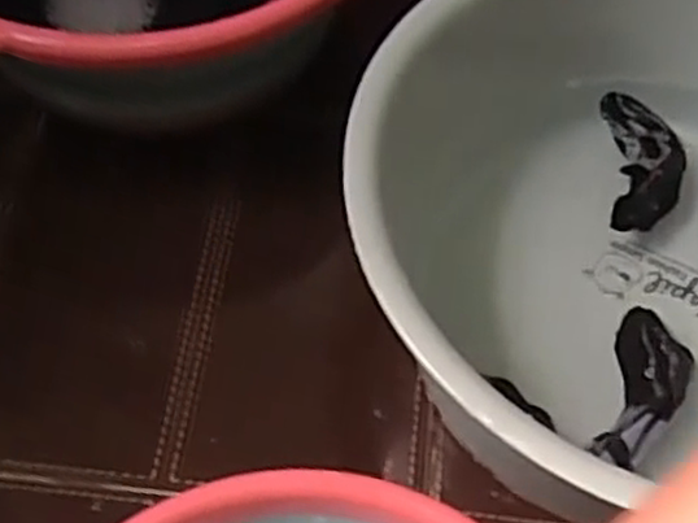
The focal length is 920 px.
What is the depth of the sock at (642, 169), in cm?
60.6
